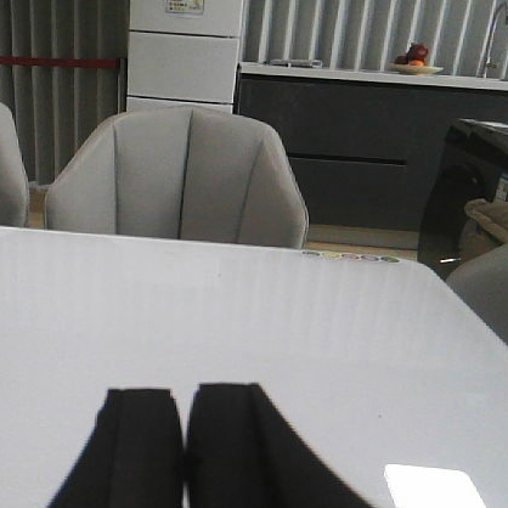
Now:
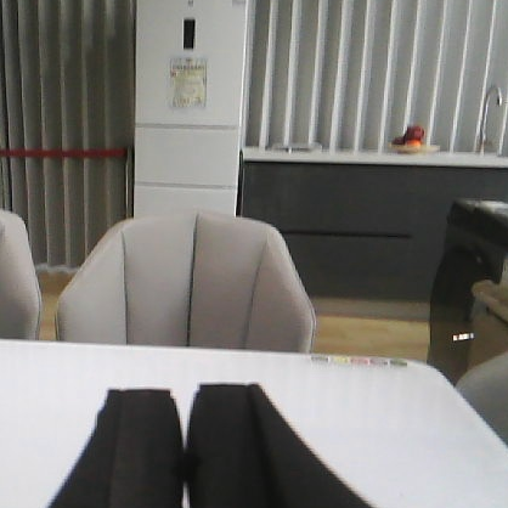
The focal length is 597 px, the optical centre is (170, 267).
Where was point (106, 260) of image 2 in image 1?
[97, 153]
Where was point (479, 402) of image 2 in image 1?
[468, 295]
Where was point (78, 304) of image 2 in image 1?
[67, 195]
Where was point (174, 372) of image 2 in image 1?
[164, 264]
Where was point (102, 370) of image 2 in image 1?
[91, 258]
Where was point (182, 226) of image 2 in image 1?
[177, 123]
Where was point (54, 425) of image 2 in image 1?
[41, 299]
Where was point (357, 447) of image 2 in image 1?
[346, 328]
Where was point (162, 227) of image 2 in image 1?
[155, 123]
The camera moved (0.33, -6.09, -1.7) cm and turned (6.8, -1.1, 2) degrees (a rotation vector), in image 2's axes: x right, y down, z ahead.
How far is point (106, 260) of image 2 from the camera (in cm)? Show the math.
In image 1: (97, 153)
Lens distortion: small
Corrected for the turn = (97, 153) rotated by (-6.8, 1.1, -2) degrees = (107, 228)
Disparity in y = 228 - 260 = -32 px
Pixels from centre = 228 - 267 = -39 px
Depth = (focal length · move down - pixels from centre · move ahead) / disparity = (597 · (-6.09) - (-39) · (-1.7)) / (-32) = (-3635.73 - 66.3) / (-32) = -3702.03 / (-32) = 115.7 cm
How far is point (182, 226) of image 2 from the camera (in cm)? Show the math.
In image 1: (177, 123)
Lens distortion: small
Corrected for the turn = (177, 123) rotated by (-6.8, 1.1, -2) degrees = (185, 196)
Disparity in y = 196 - 226 = -30 px
Pixels from centre = 196 - 267 = -71 px
Depth = (focal length · move down - pixels from centre · move ahead) / disparity = (597 · (-6.09) - (-71) · (-1.7)) / (-30) = (-3635.73 - 120.7) / (-30) = -3756.43 / (-30) = 125.2 cm
